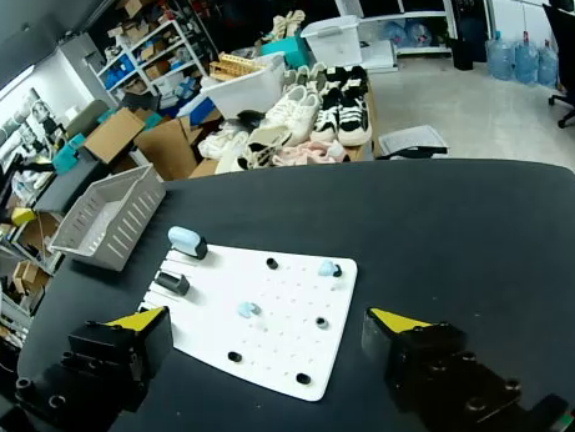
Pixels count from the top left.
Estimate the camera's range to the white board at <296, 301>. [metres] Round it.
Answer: around 0.28 metres
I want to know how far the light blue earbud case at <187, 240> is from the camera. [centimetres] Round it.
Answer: around 33 centimetres
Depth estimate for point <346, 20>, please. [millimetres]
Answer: around 1145 millimetres
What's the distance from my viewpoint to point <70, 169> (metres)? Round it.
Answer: around 1.54 metres
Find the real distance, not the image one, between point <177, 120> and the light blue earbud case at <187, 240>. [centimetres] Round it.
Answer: around 140 centimetres
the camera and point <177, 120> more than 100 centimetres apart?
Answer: yes
